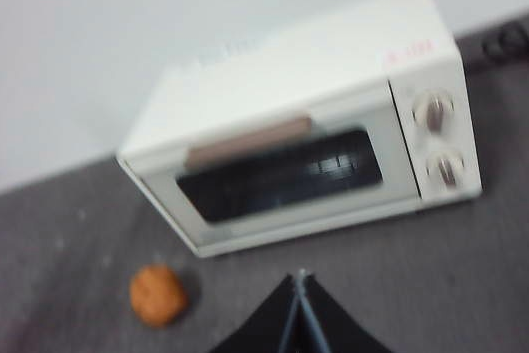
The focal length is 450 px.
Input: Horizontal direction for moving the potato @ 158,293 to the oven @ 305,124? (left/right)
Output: right
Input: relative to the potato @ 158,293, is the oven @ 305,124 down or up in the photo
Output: up
